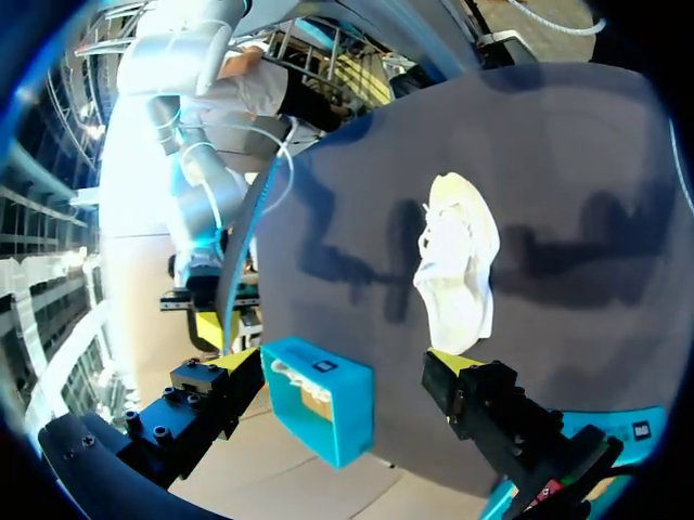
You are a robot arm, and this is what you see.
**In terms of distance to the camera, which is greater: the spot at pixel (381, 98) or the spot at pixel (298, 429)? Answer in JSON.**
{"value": "spot at pixel (381, 98)"}

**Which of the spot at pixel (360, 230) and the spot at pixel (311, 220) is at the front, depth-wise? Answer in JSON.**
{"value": "spot at pixel (360, 230)"}

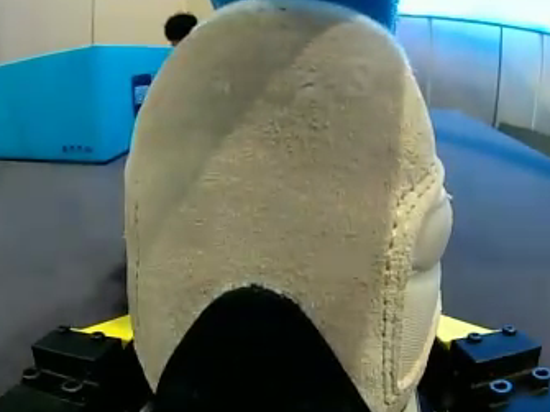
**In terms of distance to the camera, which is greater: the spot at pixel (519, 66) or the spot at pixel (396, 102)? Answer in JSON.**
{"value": "spot at pixel (519, 66)"}

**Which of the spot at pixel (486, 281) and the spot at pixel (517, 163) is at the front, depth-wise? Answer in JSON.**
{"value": "spot at pixel (486, 281)"}

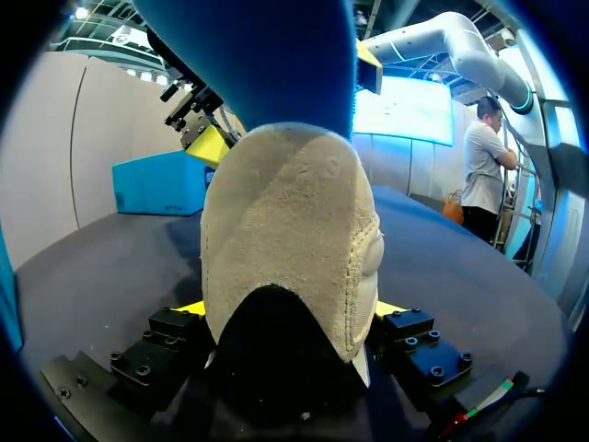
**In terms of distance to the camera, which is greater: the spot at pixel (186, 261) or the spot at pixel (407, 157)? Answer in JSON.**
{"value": "spot at pixel (407, 157)"}

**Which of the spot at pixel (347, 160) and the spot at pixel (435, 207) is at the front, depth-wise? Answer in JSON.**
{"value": "spot at pixel (347, 160)"}

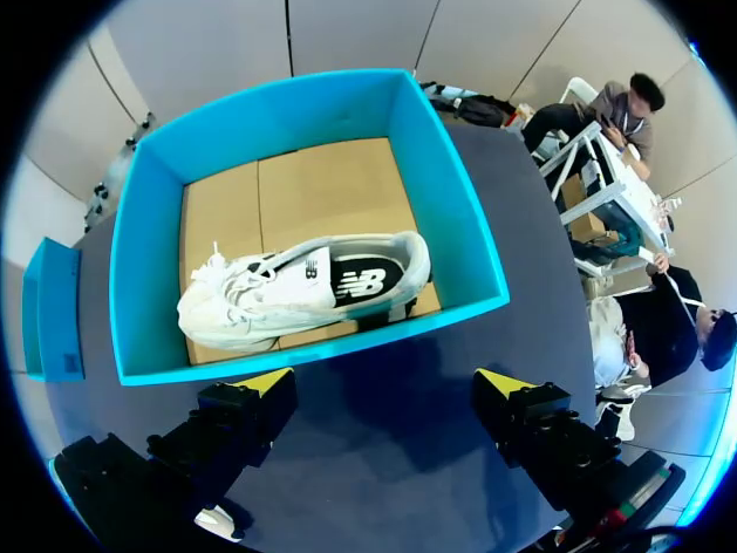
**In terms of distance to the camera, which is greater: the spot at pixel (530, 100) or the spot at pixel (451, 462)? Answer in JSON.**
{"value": "spot at pixel (530, 100)"}

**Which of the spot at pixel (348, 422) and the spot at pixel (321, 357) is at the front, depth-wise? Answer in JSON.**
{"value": "spot at pixel (321, 357)"}

